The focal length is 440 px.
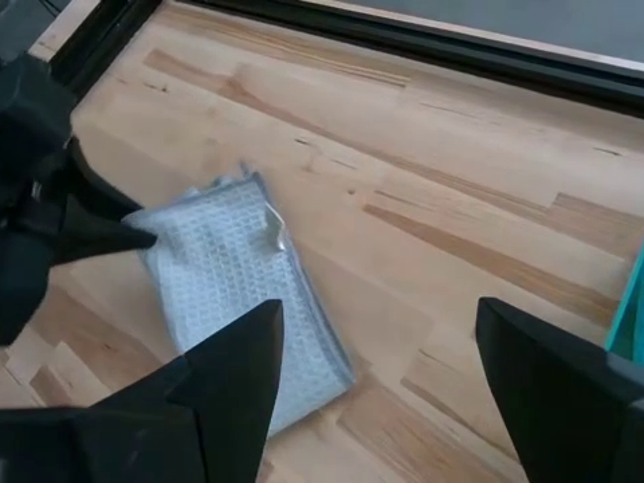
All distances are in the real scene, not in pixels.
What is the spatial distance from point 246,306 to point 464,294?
0.157 meters

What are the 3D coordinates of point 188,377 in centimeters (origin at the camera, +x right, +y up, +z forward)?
(-2.0, -2.1, 6.7)

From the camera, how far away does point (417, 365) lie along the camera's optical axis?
26.9 cm

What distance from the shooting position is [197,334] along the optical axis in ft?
1.090

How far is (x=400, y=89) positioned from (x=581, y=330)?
225 mm

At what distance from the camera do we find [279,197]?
35.6 centimetres

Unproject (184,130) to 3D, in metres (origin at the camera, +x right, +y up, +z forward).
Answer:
(-0.131, 0.106, 0.424)

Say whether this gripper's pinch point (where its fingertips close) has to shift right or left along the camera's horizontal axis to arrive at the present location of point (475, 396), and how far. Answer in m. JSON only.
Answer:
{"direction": "right", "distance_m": 0.075}

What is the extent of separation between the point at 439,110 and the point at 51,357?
381 mm

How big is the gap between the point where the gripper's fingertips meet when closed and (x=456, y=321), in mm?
179

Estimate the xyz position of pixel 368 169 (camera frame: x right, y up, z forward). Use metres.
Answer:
(0.036, 0.055, 0.337)

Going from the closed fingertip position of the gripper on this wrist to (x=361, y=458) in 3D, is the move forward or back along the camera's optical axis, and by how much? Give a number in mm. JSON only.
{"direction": "forward", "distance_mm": 151}

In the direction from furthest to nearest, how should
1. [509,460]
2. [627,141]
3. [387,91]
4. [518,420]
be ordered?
[387,91] > [627,141] > [509,460] > [518,420]

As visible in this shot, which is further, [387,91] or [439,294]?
[387,91]

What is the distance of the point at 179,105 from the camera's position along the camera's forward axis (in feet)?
1.442

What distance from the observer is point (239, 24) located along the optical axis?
456 millimetres

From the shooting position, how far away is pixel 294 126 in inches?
14.94

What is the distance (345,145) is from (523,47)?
151mm

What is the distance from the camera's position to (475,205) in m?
0.295

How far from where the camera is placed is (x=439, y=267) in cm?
28.8

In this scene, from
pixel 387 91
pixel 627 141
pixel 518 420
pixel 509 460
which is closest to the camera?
pixel 518 420

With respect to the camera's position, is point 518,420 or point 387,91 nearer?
point 518,420

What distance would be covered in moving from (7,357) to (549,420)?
460 mm

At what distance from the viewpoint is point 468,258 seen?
0.929 feet

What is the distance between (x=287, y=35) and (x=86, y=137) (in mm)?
242

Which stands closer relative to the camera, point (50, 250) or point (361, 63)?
point (50, 250)

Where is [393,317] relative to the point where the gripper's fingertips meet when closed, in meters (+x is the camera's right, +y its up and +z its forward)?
(0.032, -0.031, 0.177)
